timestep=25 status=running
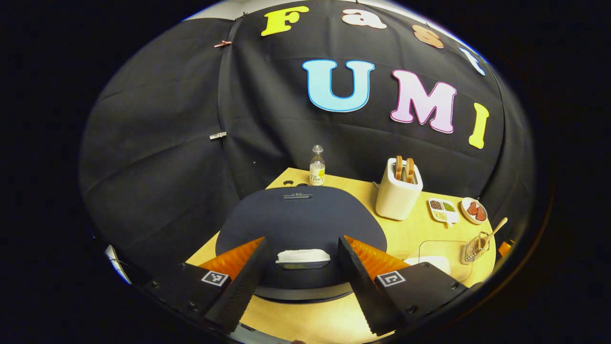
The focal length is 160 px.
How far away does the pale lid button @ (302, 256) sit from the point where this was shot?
13.4 centimeters
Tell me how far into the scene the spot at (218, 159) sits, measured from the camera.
79.8 centimeters
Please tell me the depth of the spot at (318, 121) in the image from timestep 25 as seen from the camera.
67.2 centimeters
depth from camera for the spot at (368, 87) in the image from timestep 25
52.0 centimeters
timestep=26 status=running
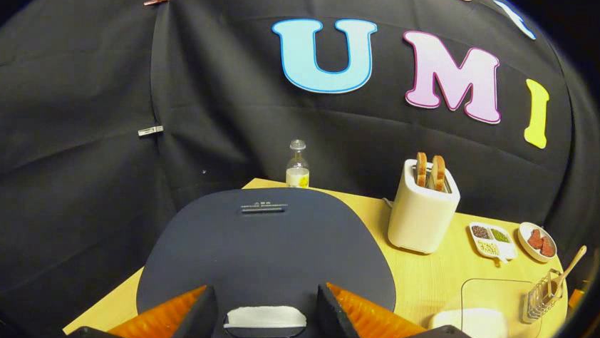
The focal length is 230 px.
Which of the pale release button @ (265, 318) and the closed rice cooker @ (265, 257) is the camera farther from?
The closed rice cooker
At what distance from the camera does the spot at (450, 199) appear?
36.9 centimeters
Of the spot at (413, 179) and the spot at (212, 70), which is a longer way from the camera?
The spot at (212, 70)
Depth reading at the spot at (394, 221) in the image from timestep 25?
44.4 centimeters
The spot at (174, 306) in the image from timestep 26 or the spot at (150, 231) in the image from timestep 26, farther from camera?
The spot at (150, 231) in the image from timestep 26
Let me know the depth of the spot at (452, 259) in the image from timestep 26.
40.0 centimeters
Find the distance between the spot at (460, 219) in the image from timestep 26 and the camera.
56.3 centimeters
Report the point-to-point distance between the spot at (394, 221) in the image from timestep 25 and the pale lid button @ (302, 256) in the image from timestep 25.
44.8 centimeters
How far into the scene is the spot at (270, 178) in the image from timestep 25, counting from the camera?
91.7 centimeters
